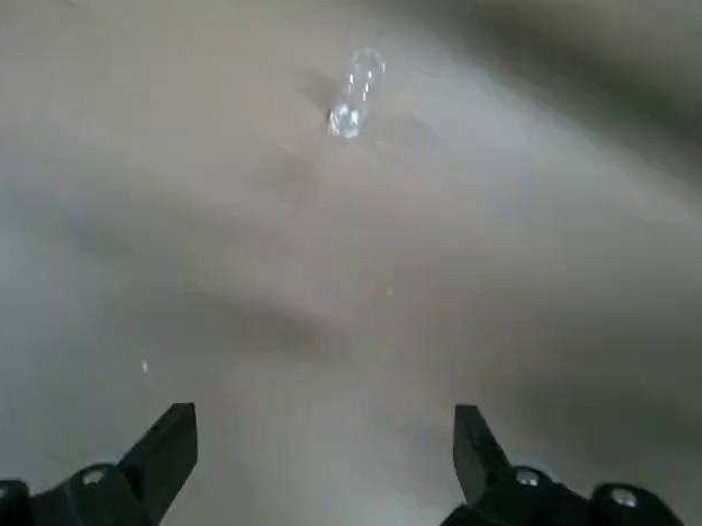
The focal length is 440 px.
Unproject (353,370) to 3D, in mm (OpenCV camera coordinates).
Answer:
(2, 75, 304)

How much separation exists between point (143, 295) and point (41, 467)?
0.369ft

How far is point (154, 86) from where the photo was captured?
33.1 cm

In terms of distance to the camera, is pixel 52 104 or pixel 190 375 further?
pixel 52 104

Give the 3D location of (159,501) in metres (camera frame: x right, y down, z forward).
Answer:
(-0.050, 0.063, 0.114)

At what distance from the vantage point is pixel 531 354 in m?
0.34

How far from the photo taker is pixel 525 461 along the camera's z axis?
1.024 ft

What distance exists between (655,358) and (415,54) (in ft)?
1.10

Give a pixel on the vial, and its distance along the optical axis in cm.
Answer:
(358, 95), 37.0 cm

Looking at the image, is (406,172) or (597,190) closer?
(406,172)

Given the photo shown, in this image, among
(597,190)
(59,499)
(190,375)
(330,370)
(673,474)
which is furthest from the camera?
(597,190)

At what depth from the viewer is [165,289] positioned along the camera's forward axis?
0.29m

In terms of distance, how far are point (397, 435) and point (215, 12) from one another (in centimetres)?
36.1

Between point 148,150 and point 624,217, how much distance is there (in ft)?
1.33

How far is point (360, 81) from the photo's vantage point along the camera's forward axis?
0.37 m

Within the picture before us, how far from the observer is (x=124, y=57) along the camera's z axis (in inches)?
13.09

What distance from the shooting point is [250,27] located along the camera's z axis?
365 mm

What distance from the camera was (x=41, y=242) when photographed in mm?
282
